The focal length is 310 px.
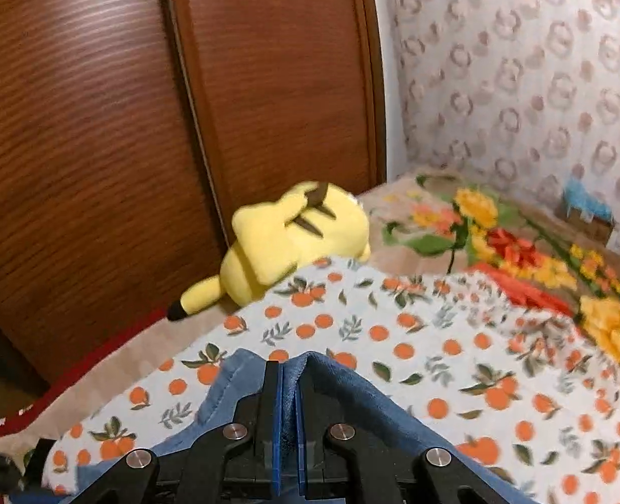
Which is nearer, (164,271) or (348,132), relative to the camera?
(164,271)

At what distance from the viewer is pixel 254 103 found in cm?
73.6

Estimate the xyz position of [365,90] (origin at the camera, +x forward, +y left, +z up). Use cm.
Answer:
(101.5, -19.9, 57.1)

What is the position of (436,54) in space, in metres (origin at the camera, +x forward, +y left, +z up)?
(1.525, -0.756, 1.186)

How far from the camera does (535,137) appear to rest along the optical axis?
1367 mm

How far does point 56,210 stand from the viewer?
50.5cm

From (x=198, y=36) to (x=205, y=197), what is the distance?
0.41 meters

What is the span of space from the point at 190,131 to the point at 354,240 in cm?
45.9

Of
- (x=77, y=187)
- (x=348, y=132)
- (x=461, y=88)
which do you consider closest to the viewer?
(x=77, y=187)

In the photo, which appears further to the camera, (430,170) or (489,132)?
(489,132)

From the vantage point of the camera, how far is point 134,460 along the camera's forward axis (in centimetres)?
5.8

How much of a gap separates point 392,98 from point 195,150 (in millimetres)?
1635

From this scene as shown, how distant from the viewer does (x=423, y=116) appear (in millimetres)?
1821

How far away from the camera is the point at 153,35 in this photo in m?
0.52

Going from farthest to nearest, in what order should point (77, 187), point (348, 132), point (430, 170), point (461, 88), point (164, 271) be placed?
point (461, 88) → point (430, 170) → point (348, 132) → point (164, 271) → point (77, 187)

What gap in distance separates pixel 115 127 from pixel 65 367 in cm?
59.4

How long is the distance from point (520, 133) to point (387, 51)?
93.7 centimetres

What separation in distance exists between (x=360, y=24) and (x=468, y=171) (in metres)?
1.23

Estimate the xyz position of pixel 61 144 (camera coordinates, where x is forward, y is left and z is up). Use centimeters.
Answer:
(47.1, 48.4, 23.8)

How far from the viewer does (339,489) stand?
64mm

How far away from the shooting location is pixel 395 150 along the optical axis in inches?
82.55

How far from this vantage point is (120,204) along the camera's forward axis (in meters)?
0.62

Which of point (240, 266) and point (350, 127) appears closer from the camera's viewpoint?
point (240, 266)
